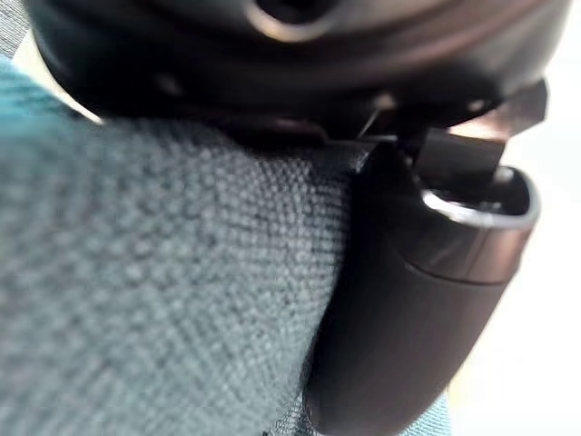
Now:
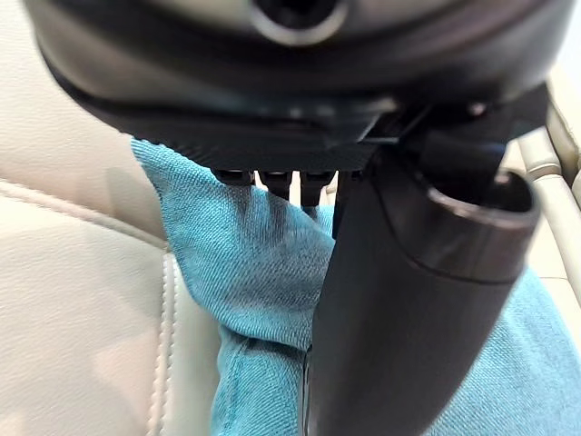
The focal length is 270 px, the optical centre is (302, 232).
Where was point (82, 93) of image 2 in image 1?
on the gripper
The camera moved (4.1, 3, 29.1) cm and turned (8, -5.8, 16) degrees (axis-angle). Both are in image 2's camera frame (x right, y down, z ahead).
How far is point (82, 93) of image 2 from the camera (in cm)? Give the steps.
In image 1: it moves with the camera, so can't triangulate
Depth by eye ~ 4.8 cm
